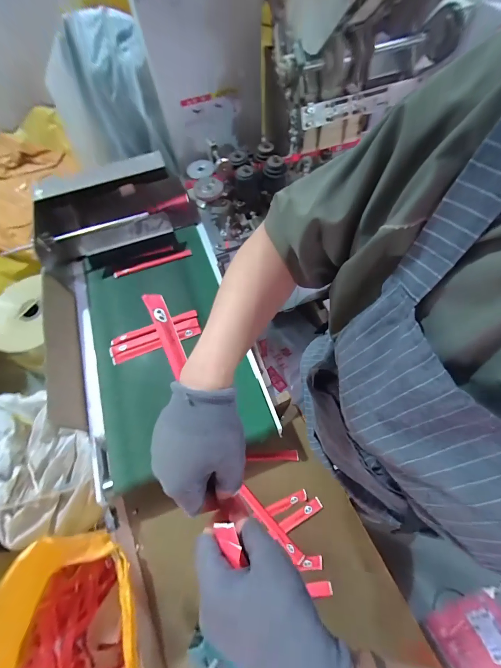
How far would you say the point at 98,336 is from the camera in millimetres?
771

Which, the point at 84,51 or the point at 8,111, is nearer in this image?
the point at 84,51

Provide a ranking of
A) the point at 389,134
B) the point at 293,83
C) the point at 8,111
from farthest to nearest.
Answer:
the point at 8,111 → the point at 293,83 → the point at 389,134

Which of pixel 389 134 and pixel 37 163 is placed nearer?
pixel 389 134

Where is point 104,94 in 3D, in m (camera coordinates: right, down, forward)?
(-0.433, -0.710, 0.841)

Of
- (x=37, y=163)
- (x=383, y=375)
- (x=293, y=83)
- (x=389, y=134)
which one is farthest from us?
(x=37, y=163)

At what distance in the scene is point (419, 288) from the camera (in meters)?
0.194

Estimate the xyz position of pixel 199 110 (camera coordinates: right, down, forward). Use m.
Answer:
(-0.156, -0.682, 0.867)

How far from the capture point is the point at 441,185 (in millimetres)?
165

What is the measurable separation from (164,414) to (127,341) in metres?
0.569

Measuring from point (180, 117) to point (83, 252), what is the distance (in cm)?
64.6

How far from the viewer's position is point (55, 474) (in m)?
0.813

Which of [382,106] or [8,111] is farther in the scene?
[8,111]

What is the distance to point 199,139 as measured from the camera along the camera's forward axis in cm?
98.6

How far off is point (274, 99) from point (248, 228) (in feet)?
1.072

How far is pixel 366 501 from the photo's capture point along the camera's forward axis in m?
0.448

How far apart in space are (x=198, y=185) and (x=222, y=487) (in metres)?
0.807

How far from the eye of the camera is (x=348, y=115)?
0.768 metres

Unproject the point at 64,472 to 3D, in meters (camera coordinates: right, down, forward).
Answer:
(-0.541, 0.405, 0.826)

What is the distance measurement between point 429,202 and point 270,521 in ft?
2.337

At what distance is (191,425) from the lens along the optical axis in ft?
0.734

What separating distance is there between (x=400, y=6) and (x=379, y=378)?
0.846m

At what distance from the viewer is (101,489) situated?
2.015ft
